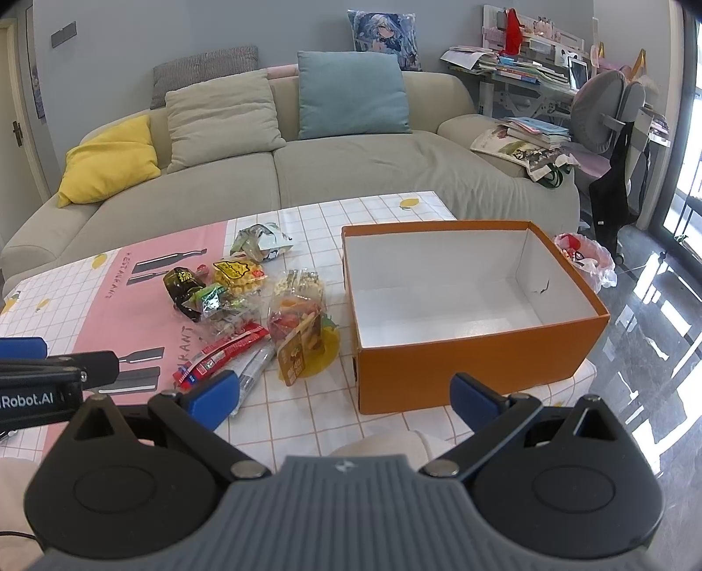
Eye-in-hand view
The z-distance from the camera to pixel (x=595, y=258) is 87.3 cm.
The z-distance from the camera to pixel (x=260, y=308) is 48.9 cm.
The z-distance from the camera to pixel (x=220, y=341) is 42.7 cm.
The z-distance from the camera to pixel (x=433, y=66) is 137.1 cm.
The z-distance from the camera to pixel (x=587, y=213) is 112.5 cm.
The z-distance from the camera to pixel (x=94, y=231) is 78.0 cm.
